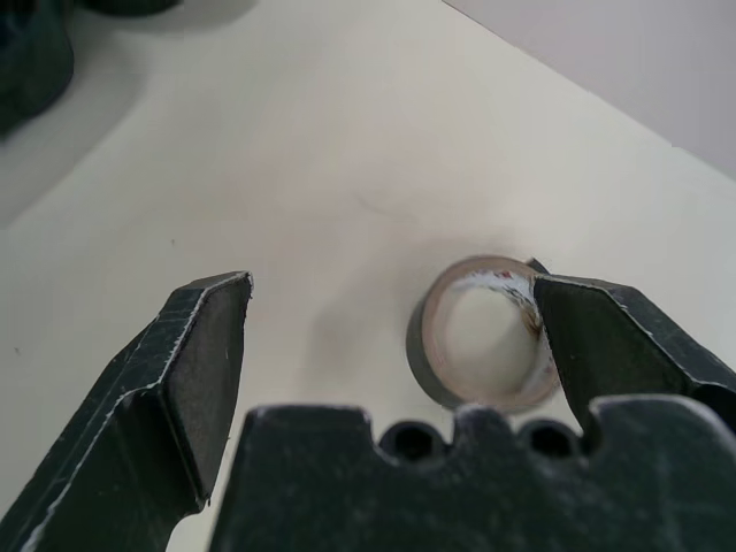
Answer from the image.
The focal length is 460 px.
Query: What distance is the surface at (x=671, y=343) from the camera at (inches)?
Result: Roughly 2.6 inches.
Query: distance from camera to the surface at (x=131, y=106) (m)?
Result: Roughly 0.167 meters.
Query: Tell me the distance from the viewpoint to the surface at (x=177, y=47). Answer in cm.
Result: Roughly 17.9 centimeters.
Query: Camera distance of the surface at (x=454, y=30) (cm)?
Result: Roughly 21.4 centimeters.
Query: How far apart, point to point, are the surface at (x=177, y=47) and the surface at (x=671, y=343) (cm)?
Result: Roughly 19.2 centimeters.
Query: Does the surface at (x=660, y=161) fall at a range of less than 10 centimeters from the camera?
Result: No.
